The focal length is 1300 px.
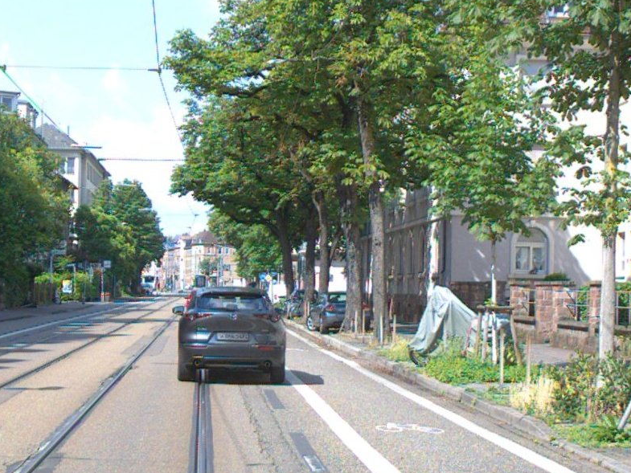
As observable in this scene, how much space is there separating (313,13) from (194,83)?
6.87 m

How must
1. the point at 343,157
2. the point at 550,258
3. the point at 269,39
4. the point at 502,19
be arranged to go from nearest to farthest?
1. the point at 502,19
2. the point at 269,39
3. the point at 343,157
4. the point at 550,258

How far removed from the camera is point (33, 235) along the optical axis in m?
72.8

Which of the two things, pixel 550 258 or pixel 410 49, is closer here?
pixel 410 49

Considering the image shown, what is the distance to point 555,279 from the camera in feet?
136

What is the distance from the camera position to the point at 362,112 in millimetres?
36179

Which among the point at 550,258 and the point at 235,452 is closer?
the point at 235,452

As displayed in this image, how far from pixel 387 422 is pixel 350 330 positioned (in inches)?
991

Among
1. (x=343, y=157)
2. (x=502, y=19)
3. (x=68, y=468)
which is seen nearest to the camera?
(x=68, y=468)

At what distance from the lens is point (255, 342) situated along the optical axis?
20267 mm

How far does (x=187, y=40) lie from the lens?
1558 inches

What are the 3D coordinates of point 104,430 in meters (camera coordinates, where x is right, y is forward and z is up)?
(-2.28, 13.83, -2.00)

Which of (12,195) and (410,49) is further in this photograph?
(12,195)

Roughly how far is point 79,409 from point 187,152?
43.0 meters

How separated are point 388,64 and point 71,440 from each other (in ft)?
78.6

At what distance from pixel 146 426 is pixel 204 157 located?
4567 centimetres

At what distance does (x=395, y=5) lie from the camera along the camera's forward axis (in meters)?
37.4

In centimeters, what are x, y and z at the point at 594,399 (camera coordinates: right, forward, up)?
(333, 1574, -187)

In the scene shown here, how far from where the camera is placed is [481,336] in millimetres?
22841

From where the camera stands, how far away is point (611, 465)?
12537 mm

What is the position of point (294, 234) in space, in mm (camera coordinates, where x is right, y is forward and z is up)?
(-1167, 71953, 85)

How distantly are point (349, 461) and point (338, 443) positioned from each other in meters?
1.42

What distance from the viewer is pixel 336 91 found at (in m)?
37.0
